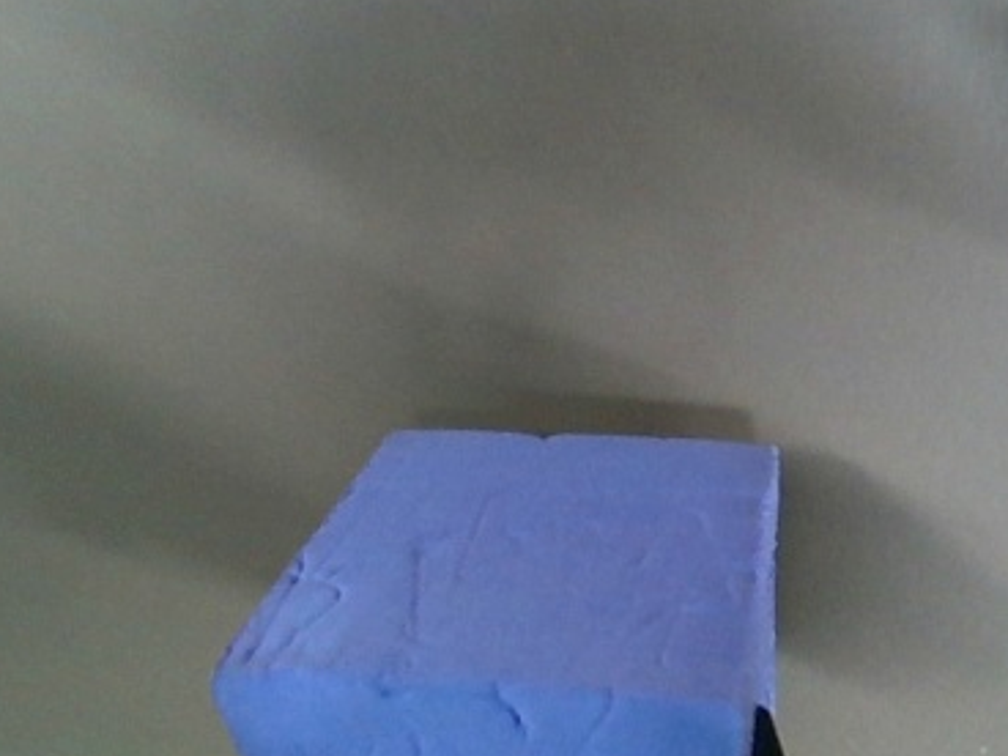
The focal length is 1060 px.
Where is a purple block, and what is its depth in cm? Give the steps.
Pixel: (505, 675)
Opposite edges: (227, 721), (748, 730)
Apparent span = √((748 − 227)² + (730 − 721)²) = 521 px
Actual span ≈ 6.0 cm
Distance = focal length × actual span ÷ apparent span = 1060 × 6.0 ÷ 521 = 12.2 cm
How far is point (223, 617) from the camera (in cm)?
20.9
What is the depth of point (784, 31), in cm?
14.7
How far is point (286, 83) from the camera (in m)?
0.16
